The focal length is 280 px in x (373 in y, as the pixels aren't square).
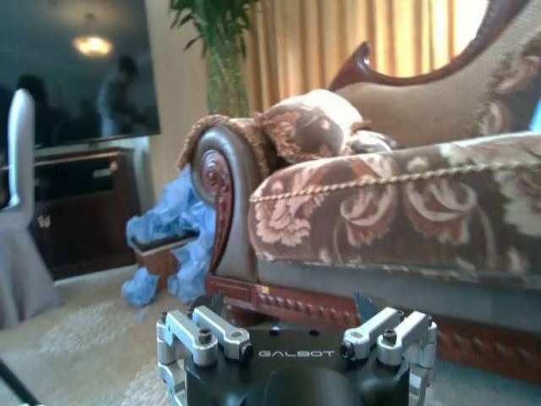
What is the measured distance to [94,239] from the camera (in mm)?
2008

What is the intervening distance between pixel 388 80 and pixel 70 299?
6.430 feet

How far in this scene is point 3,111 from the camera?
1.732 meters

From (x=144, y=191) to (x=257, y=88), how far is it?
4.262 ft

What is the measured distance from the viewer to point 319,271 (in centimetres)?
83.3

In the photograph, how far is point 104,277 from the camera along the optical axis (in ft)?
5.729

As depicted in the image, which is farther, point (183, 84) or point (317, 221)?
point (183, 84)

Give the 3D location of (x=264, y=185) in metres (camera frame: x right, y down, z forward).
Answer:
(-0.029, -0.054, 0.871)

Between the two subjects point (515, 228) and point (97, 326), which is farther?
point (97, 326)

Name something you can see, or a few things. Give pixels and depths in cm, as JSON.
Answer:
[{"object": "potted plant", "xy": [222, 46], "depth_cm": 192.9}, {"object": "dark cabinet", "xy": [80, 204], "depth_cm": 195.7}]

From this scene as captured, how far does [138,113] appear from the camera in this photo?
215.7 cm

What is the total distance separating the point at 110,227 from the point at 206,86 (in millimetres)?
1376

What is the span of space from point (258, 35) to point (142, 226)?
179.4 centimetres

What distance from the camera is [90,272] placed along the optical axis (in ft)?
6.118

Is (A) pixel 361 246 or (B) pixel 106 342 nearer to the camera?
(A) pixel 361 246

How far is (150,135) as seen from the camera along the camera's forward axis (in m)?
2.216

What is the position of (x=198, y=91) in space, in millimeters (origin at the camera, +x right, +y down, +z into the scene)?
(-754, -877, 2746)

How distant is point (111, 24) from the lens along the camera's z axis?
2.001 metres
